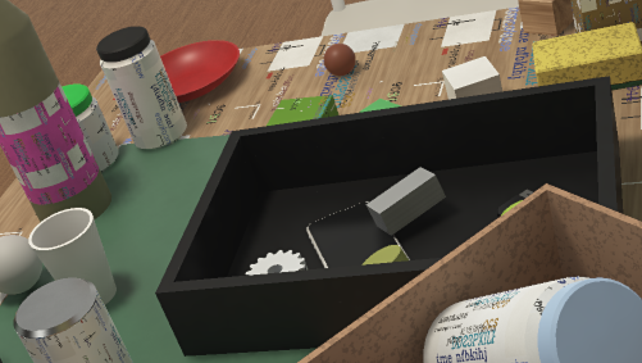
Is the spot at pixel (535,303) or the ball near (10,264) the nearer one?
spot at pixel (535,303)

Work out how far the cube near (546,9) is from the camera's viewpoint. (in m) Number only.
1.21

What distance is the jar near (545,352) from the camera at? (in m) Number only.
0.54

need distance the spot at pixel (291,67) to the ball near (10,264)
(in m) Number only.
0.48

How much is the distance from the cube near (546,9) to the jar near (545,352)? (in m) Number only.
0.74

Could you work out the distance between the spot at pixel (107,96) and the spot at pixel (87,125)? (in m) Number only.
0.23

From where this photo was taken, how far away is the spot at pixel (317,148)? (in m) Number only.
1.06

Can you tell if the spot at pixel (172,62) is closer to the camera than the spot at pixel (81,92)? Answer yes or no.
No.

